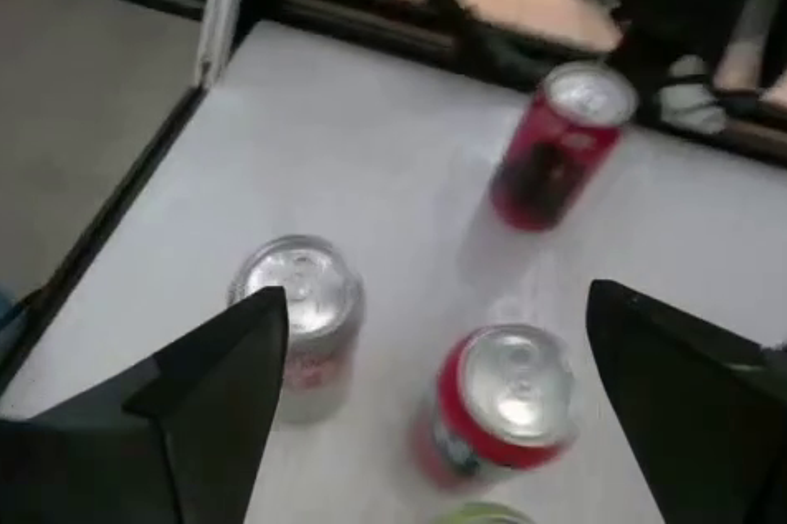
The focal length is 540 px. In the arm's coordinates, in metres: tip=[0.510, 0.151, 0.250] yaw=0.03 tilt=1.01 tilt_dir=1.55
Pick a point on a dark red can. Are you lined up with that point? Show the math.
Dark red can: pixel (559, 144)
Going straight down, the gripper lands at: (360, 518)
Error right in the image ~ 0.112 m
Error up in the image ~ 0.196 m
Image right, in the arm's axes = (cos(yaw), sin(yaw)) = (cos(0.03), sin(0.03)) = (1.000, 0.030)
Image up, in the arm's axes = (-sin(yaw), cos(yaw)) = (-0.030, 1.000)
Move = error right * image right + error up * image up = 0.112 * (1.000, 0.030) + 0.196 * (-0.030, 1.000) = (0.106, 0.199) m
New position = tip + move = (0.510, 0.151) + (0.106, 0.199) = (0.616, 0.350) m
Distance to move = sqrt(0.106**2 + 0.199**2) = 0.225 m
Lined up (within 0.02 m)? 0.225 >= 0.02, so no
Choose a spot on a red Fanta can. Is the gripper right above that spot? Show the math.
Red Fanta can: pixel (508, 392)
Going straight down, the gripper lands at: (360, 518)
Error right in the image ~ 0.055 m
Error up in the image ~ 0.031 m
Image right, in the arm's axes = (cos(yaw), sin(yaw)) = (cos(0.03), sin(0.03)) = (1.000, 0.030)
Image up, in the arm's axes = (-sin(yaw), cos(yaw)) = (-0.030, 1.000)
Move = error right * image right + error up * image up = 0.055 * (1.000, 0.030) + 0.031 * (-0.030, 1.000) = (0.054, 0.033) m
New position = tip + move = (0.510, 0.151) + (0.054, 0.033) = (0.564, 0.184) m
Distance to move = sqrt(0.054**2 + 0.033**2) = 0.063 m
Lined up (within 0.02 m)? 0.063 >= 0.02, so no
